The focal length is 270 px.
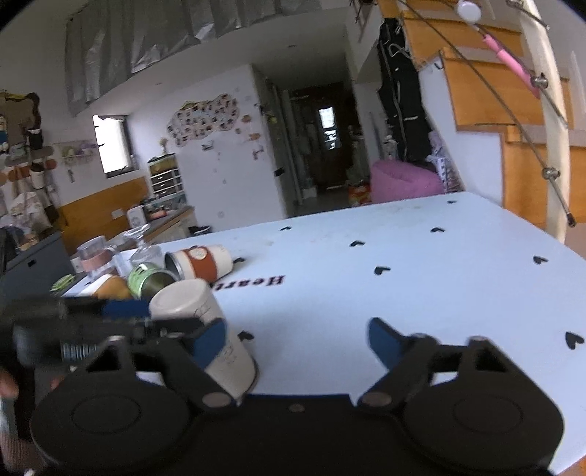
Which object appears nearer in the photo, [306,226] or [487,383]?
[487,383]

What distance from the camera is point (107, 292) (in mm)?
362

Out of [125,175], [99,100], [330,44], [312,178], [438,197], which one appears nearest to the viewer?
[438,197]

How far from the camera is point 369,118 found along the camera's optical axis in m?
2.45

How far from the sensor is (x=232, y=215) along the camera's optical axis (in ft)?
10.19

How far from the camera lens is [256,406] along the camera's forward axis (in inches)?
2.10

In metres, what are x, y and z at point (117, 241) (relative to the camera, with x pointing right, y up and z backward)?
(-1.636, 0.110, -2.059)

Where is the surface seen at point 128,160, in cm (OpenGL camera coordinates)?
(-215.1, 118.4, -280.3)

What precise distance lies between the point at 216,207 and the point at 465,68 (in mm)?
2926

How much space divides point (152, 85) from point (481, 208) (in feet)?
9.55

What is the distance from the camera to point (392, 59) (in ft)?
2.82

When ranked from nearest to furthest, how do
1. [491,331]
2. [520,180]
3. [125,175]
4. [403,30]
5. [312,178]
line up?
[491,331] → [520,180] → [403,30] → [125,175] → [312,178]

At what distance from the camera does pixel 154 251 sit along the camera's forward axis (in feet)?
1.57

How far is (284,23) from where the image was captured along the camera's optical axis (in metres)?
1.55

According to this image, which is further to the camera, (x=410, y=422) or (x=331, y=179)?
(x=331, y=179)

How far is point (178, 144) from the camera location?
280.3 centimetres

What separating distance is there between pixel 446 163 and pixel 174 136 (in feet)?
9.77

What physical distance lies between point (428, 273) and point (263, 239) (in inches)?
15.05

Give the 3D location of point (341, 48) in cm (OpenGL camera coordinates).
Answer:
(45.6, 222.8, -231.5)

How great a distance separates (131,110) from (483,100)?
351.3 cm

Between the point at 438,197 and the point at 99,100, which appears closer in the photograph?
the point at 438,197

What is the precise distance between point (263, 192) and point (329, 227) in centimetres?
248.3

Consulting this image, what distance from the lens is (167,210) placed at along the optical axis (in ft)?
9.31
